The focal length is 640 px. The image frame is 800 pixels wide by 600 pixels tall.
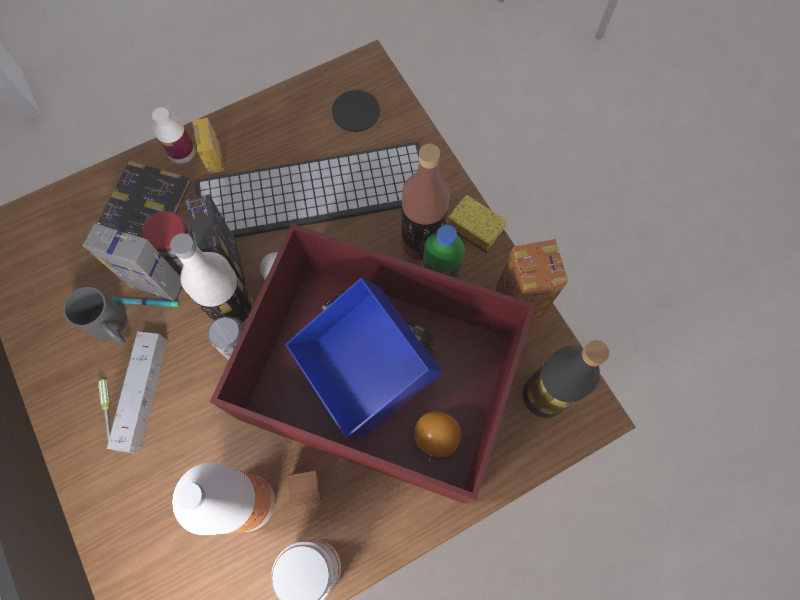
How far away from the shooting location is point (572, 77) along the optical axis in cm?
221.9

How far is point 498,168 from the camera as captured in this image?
209.9 cm

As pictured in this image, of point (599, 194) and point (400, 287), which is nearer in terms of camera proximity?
point (400, 287)

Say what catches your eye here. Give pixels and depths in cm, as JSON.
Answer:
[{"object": "keyboard", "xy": [312, 189], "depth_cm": 119.8}, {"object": "screwdriver", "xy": [104, 402], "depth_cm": 106.7}]

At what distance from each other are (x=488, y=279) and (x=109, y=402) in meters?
0.691

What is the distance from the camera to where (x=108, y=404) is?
1.071 m

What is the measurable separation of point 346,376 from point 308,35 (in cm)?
165.8

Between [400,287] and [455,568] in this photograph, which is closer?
[400,287]

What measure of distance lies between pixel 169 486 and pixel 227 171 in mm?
585

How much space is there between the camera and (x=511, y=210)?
2049 millimetres

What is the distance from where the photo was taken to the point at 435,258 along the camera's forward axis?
1010 mm

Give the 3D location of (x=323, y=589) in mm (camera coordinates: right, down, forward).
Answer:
(-102, 388, 852)

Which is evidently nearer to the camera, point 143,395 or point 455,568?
point 143,395

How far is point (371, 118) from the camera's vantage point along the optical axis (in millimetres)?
1262

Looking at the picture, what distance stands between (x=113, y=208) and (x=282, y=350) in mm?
425

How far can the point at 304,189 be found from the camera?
47.03 inches

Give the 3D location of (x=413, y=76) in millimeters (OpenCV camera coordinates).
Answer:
(47, -779, 2217)

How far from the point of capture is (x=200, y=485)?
751mm
